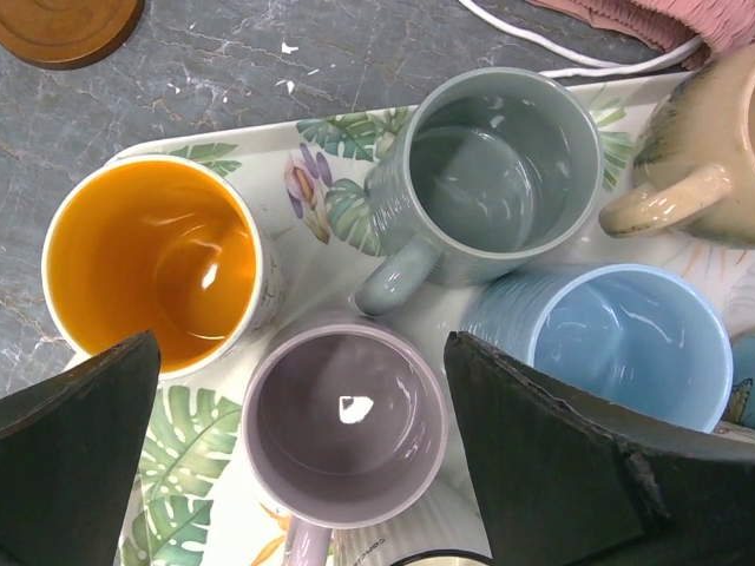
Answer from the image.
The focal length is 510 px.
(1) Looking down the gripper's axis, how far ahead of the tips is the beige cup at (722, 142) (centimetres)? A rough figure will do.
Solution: Looks like 12 centimetres.
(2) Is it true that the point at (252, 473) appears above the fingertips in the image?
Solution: No.
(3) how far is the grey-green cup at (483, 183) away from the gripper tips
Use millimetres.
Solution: It's 212 millimetres.
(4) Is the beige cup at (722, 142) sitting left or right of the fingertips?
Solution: Confirmed: right.
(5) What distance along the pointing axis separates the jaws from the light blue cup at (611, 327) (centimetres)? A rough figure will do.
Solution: Close to 9 centimetres.
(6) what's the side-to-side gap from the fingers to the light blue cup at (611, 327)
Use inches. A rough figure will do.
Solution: Approximately 7 inches to the right.
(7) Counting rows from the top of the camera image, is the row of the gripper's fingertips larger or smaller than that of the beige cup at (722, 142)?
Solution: The row number is larger for the gripper's fingertips.
